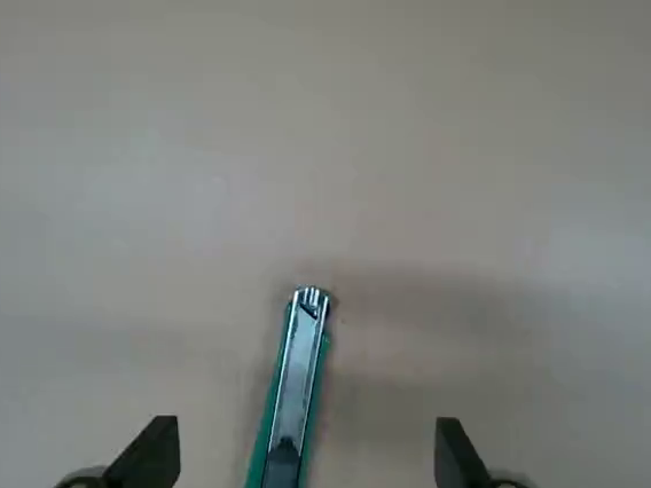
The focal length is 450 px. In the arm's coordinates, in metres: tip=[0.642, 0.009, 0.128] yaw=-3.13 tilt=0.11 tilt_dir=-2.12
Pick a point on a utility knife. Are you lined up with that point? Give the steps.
Utility knife: at (287, 430)
Going straight down, the gripper lands at: (312, 355)
Gap right in the picture ≈ -0.016 m
Gap up in the picture ≈ -0.048 m
Picture right, in the arm's axes = (cos(yaw), sin(yaw)) = (cos(-3.13), sin(-3.13)) = (-1.000, -0.012)
Picture up, in the arm's axes = (-sin(yaw), cos(yaw)) = (0.012, -1.000)
Move = gap right * picture right + gap up * picture up = -0.016 * (-1.000, -0.012) + (-0.048) * (0.012, -1.000) = (0.015, 0.048) m
Goal = tip + move = (0.642, 0.009) + (0.015, 0.048) = (0.657, 0.057) m
Length of the move = sqrt(0.015^2 + 0.048^2) = 0.050 m
Lined up (within 0.02 m)? 0.050 >= 0.02, so no
